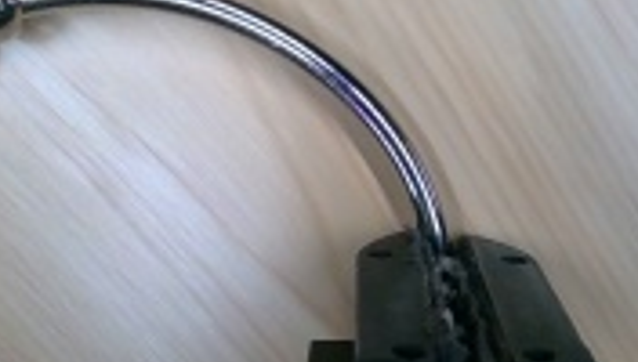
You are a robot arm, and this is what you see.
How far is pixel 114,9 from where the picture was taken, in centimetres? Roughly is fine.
10
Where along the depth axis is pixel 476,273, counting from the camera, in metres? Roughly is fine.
0.09
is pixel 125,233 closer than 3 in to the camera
No
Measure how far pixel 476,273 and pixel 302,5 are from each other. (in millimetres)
41
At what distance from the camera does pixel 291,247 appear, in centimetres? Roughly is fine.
11
